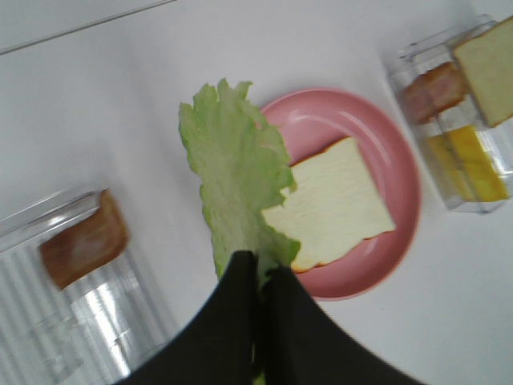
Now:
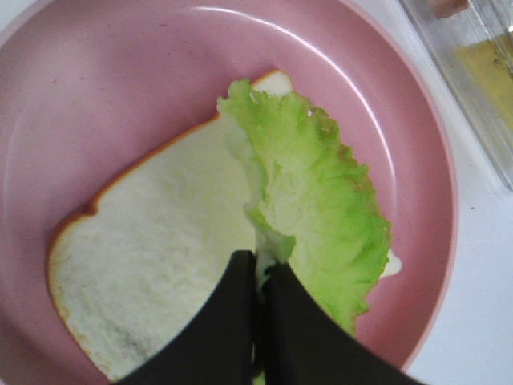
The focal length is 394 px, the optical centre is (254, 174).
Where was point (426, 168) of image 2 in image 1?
[410, 186]
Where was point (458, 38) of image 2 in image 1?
[427, 133]
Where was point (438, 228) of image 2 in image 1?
[414, 213]
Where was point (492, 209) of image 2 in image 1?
[441, 217]
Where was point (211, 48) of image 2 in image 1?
[323, 121]
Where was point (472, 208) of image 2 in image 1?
[430, 215]
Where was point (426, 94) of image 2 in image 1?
[411, 153]
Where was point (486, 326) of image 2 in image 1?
[436, 276]
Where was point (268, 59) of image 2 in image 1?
[345, 129]
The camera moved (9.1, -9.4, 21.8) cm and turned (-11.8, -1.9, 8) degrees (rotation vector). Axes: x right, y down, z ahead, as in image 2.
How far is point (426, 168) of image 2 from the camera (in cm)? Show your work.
In image 1: (410, 186)
Lens distortion: small
With the camera's turn undone = (410, 186) rotated by (11.8, 1.9, -8) degrees = (423, 80)
Parallax in y = 80 − 168 = -88 px
Pixels from centre = 80 − 174 = -94 px
Depth = (focal length × move down − pixels from centre × move ahead) / parallax = (394 × (-9.4) − (-94) × 21.8) / (-88) = (-3703.6 − (-2049.2)) / (-88) = -1654.4 / (-88) = 18.8 cm
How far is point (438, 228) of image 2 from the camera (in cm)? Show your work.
In image 1: (414, 213)
Lens distortion: small
With the camera's turn undone = (414, 213) rotated by (11.8, 1.9, -8) degrees = (429, 108)
Parallax in y = 108 − 228 = -120 px
Pixels from centre = 108 − 174 = -66 px
Depth = (focal length × move down − pixels from centre × move ahead) / parallax = (394 × (-9.4) − (-66) × 21.8) / (-120) = (-3703.6 − (-1438.8)) / (-120) = -2264.8 / (-120) = 18.9 cm
